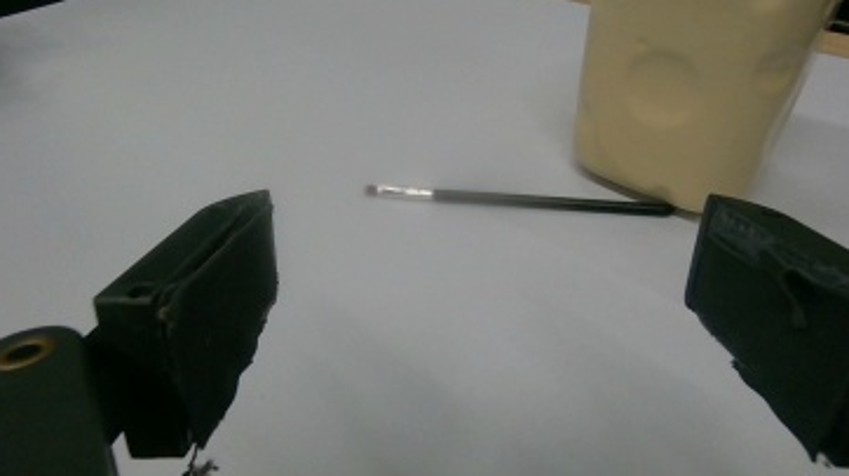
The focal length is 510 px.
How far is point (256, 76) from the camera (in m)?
0.38
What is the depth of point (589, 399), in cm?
17.7
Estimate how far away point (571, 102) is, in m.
0.33
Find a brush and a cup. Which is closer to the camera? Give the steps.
Brush: pixel (521, 198), depth ≈ 25.5 cm
Cup: pixel (709, 45), depth ≈ 18.8 cm
Compare the depths: 18.8 < 25.5
Answer: cup
